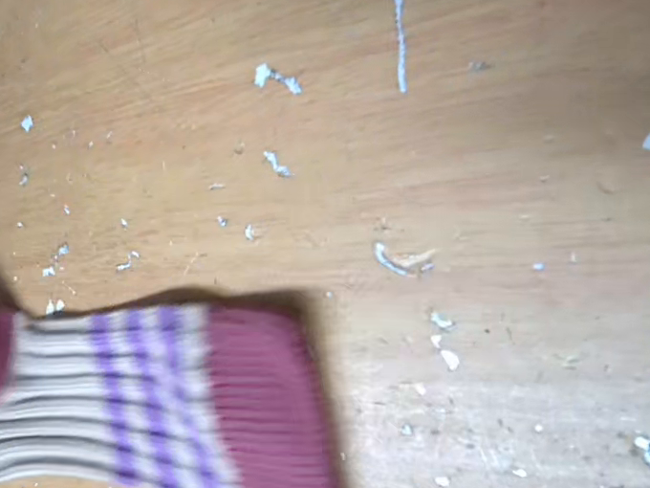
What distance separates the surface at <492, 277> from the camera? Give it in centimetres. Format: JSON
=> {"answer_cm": 18.6}
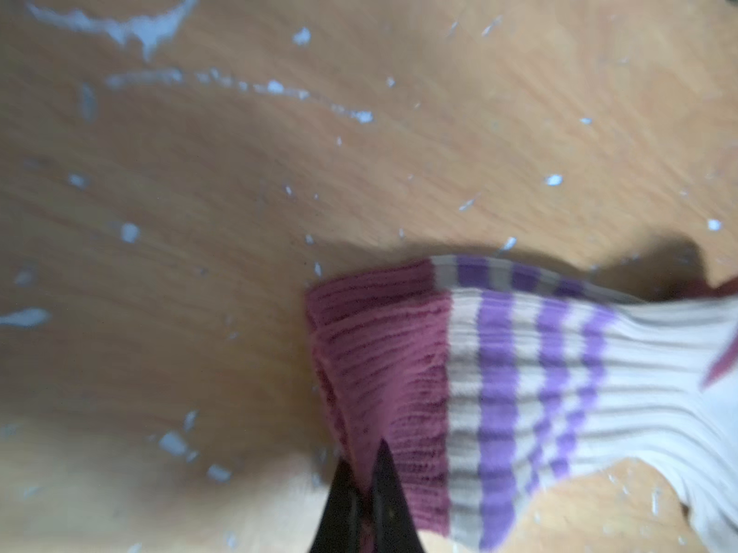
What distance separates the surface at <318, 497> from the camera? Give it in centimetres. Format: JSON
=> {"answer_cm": 10.6}
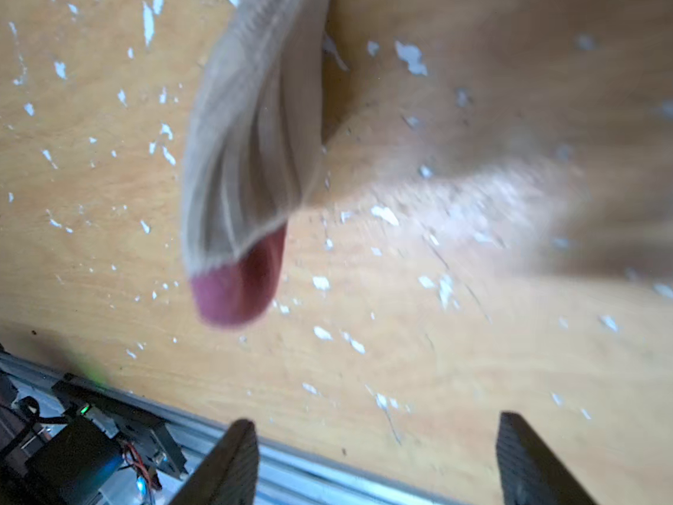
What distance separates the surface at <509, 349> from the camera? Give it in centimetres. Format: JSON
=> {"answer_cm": 13.7}
